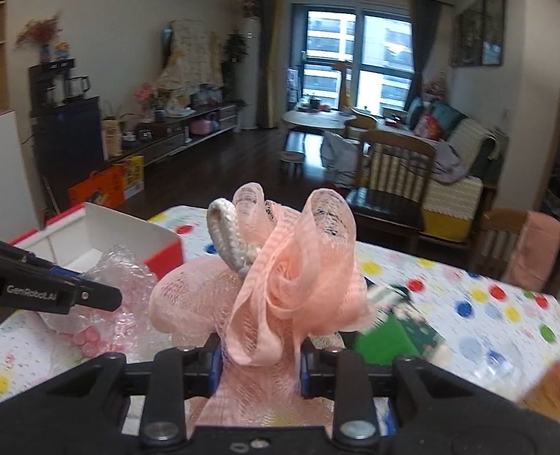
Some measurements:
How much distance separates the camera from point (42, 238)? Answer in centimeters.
I'd estimate 49.7 cm.

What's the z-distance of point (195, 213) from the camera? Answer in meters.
0.781 m from the camera.

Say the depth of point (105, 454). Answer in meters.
Close to 0.045 m.

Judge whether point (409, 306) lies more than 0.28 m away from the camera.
yes

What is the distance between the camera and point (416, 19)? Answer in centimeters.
I'd say 361.6 cm.

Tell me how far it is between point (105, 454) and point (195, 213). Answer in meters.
0.759 m

